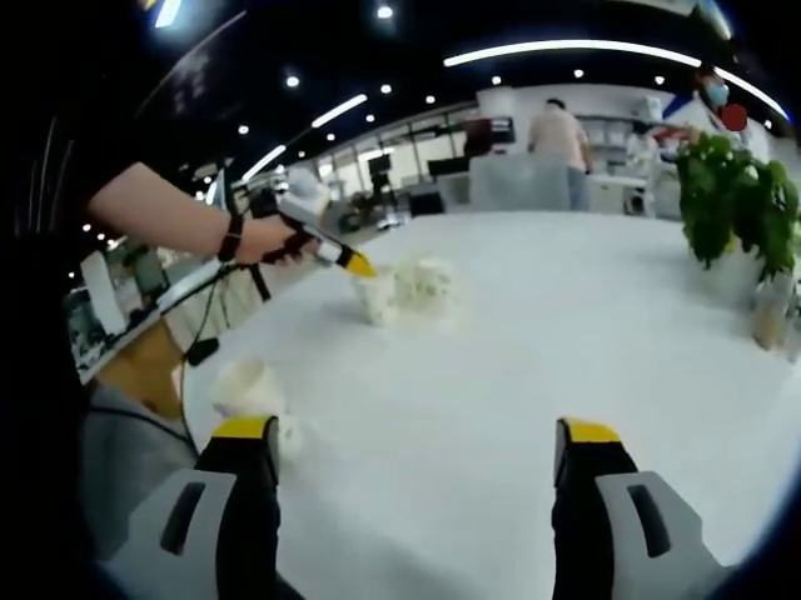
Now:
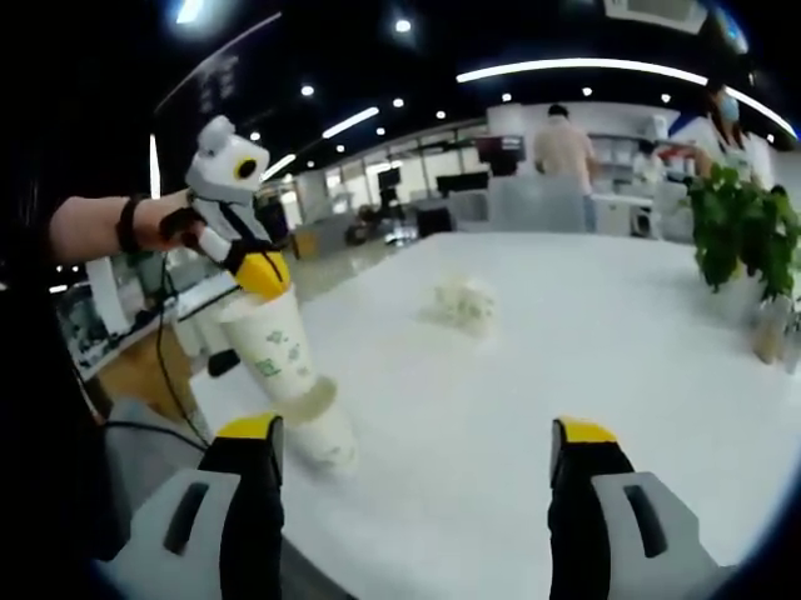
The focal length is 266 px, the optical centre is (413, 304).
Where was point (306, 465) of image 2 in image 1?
hidden
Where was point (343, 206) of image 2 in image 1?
[336, 194]
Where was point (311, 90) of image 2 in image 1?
[296, 81]
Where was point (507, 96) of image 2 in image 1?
[497, 79]
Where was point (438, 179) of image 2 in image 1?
[430, 163]
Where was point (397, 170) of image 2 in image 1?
[388, 156]
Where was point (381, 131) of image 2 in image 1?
[370, 118]
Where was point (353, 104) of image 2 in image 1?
[340, 92]
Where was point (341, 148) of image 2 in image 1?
[331, 136]
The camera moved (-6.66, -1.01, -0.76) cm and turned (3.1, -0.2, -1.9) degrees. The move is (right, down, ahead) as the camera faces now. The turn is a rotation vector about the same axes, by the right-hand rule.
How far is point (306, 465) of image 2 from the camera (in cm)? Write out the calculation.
In image 1: hidden, so can't triangulate
Estimated depth: about 24.3 cm
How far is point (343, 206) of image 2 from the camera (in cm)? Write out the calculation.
In image 1: (336, 194)
Lens distortion: too large to triangulate
Estimated depth: about 527.8 cm
